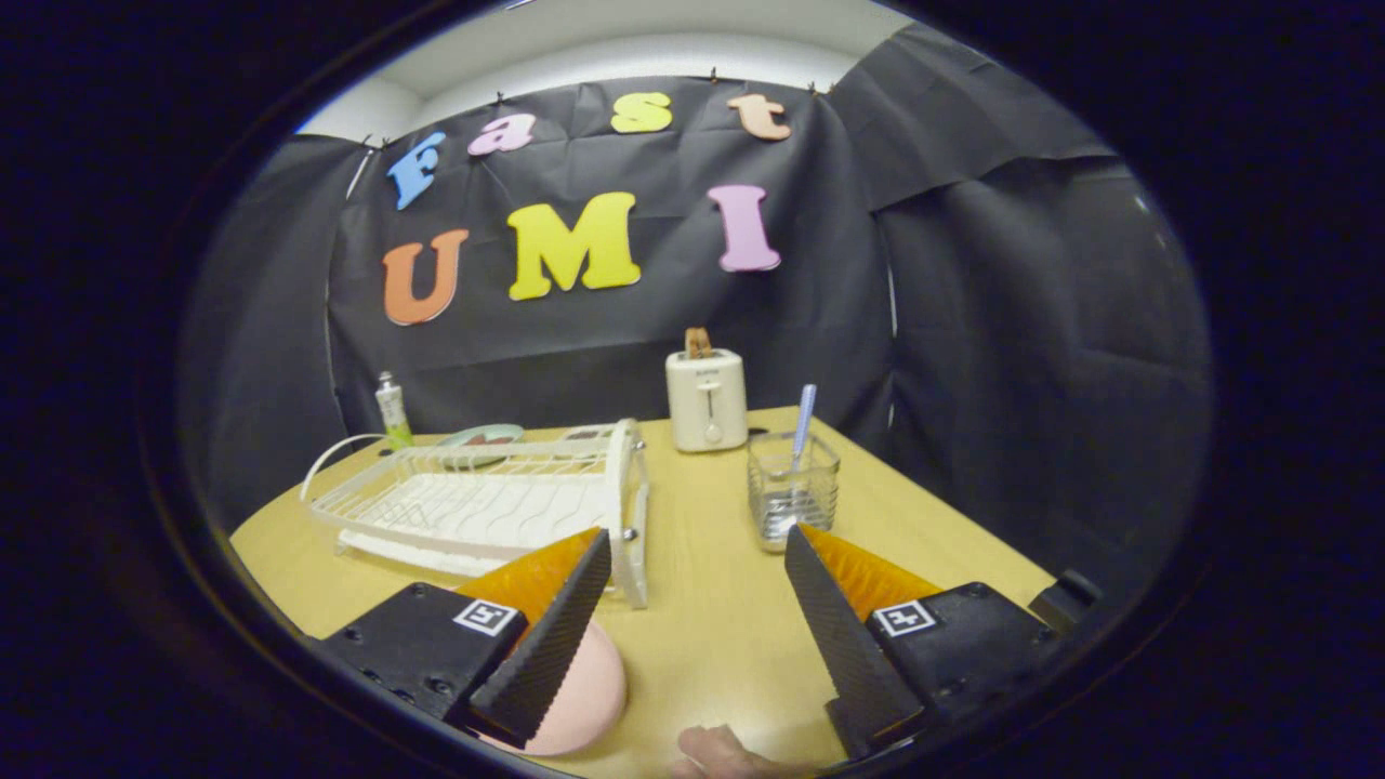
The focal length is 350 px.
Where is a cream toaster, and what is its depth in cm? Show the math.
Pixel: (706, 398)
Edge pixels: (670, 403), (745, 397)
Apparent span = sqrt((745 - 670)**2 + (403 - 397)**2) = 75 px
Actual span ~ 11.7 cm
Distance = focal length * actual span / apparent span = 350 * 11.7 / 75 = 54.6 cm
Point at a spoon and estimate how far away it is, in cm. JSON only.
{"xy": [803, 422], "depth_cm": 31.8}
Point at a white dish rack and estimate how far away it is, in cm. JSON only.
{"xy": [487, 503], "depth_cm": 35.6}
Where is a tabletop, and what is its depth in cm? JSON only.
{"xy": [703, 606], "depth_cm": 22.0}
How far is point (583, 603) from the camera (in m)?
0.094
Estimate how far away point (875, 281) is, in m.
0.857
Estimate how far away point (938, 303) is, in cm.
68.9
